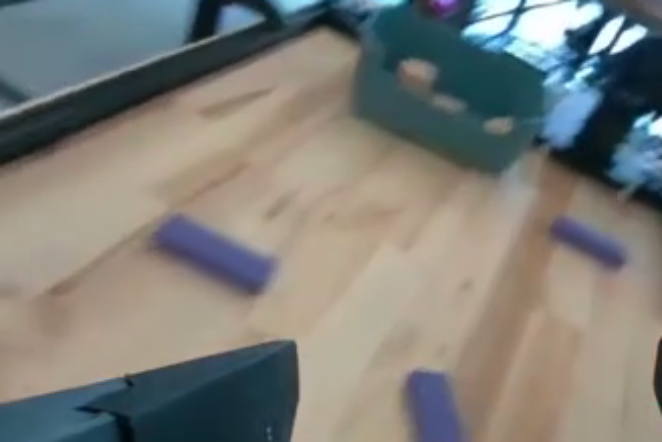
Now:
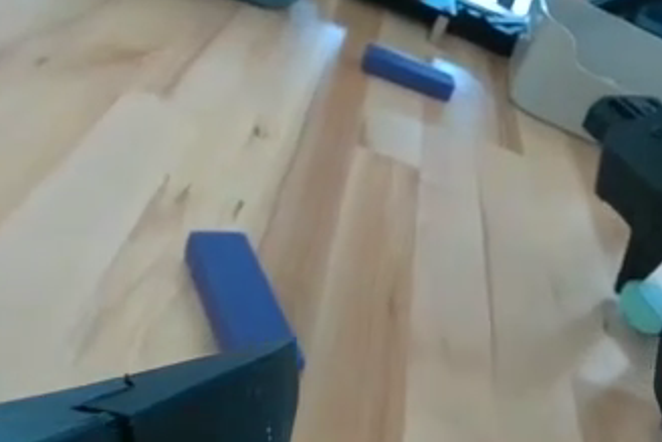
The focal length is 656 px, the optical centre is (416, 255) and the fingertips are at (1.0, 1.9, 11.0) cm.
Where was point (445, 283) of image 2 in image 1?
[585, 435]
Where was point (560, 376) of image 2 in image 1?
out of view
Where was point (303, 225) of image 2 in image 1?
[486, 369]
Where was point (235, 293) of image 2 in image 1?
[433, 421]
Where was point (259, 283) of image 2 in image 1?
[451, 415]
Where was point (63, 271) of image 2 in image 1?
[332, 383]
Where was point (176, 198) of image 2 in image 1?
[402, 336]
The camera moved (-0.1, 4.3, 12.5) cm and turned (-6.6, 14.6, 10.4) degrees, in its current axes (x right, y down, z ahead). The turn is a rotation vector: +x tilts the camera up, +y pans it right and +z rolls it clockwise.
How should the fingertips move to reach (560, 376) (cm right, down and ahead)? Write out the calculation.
Same point in image 1: out of view, so can't triangulate
Depth ≈ 32.6 cm
Right of the camera = (x - centre x) · depth / focal length = (560 - 416) · 32.6 / 656 = 7.2 cm
Down from the camera = (y - centre y) · depth / focal length = (376 - 255) · 32.6 / 656 = 6.0 cm
Offset = (right, down, depth) - fingertips = (7.2, 6.0, 32.6) - (1.0, 1.9, 11.0) = (6.2, 4.1, 21.6) cm
Between the fingers? no
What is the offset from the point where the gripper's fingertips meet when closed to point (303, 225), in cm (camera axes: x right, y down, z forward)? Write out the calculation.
Same point in image 1: (486, 369)
Lens distortion: small
With the camera's turn undone = (486, 369) rotated by (6.6, -14.6, -10.4) degrees = (331, 293)
Shift in y = 293 - 225 = 68 px
Pixels from centre = 293 - 255 = 38 px
Depth = (focal length · move down - pixels from centre · move ahead) / shift = (656 · 4.3 - 38 · 12.5) / 68 = (2820.8 - 475) / 68 = 2345.8 / 68 = 34.5 cm
Right of the camera = (x - centre x) · depth / focal length = (303 - 416) · 34.5 / 656 = -5.9 cm
Down from the camera = (y - centre y) · depth / focal length = (225 - 255) · 34.5 / 656 = -1.6 cm
Offset = (right, down, depth) - fingertips = (-5.9, -1.6, 34.5) - (1.0, 1.9, 11.0) = (-6.9, -3.5, 23.5) cm
Between the fingers? no
